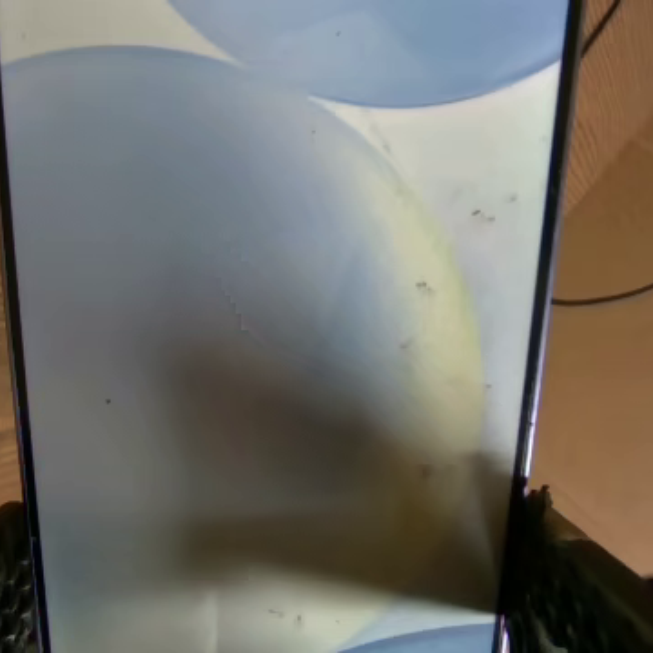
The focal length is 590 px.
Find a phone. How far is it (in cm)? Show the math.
Location: (278, 160)
Endpoints: (9, 326), (545, 326)
Size in the image = 545 − 9 = 536 px
Real size ≈ 7.5 cm
Depth = focal length × real size ÷ size in the image = 590 × 7.5 ÷ 536 = 8.3 cm
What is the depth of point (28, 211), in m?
0.077
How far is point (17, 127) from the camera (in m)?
0.074
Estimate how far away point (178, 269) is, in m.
0.080
